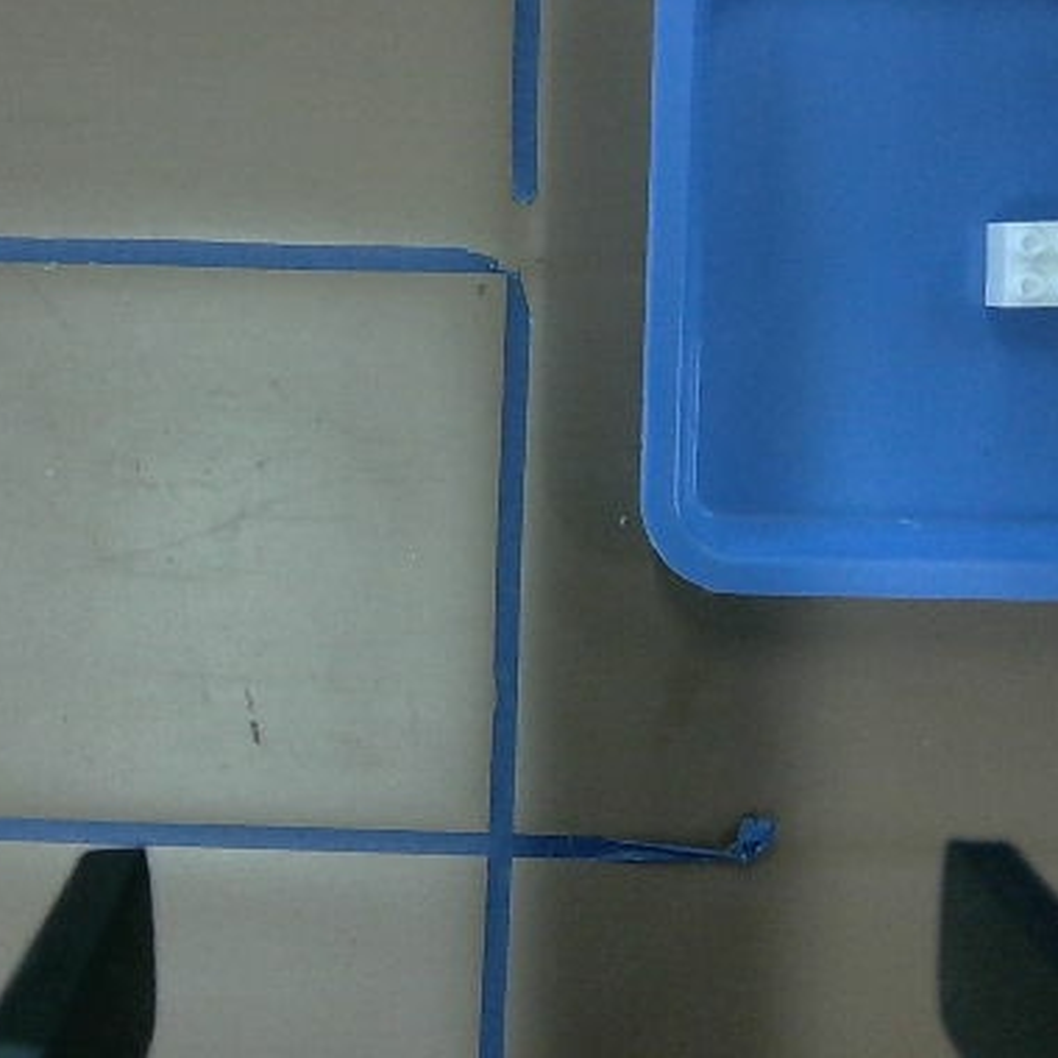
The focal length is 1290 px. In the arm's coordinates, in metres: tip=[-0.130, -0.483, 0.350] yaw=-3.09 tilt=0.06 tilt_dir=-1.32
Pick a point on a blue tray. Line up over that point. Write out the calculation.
Blue tray: pixel (906, 57)
Spot straight below the gripper: (501, 485)
Gap right in the picture ≈ 0.158 m
Gap up in the picture ≈ 0.164 m
Picture right, in the arm's axes = (cos(yaw), sin(yaw)) = (cos(-3.09), sin(-3.09)) = (-0.999, -0.052)
Picture up, in the arm's axes = (-sin(yaw), cos(yaw)) = (0.052, -0.999)
Move = gap right × picture right + gap up × picture up = 0.158 × (-0.999, -0.052) + 0.164 × (0.052, -0.999) = (-0.149, -0.172) m
Goal = tip + move = (-0.130, -0.483) + (-0.149, -0.172) = (-0.279, -0.655) m
Distance to move = √((-0.149)² + (-0.172)²) = 0.228 m
Lined up before moving (within 0.02 m)? 0.228 ≥ 0.02, so no
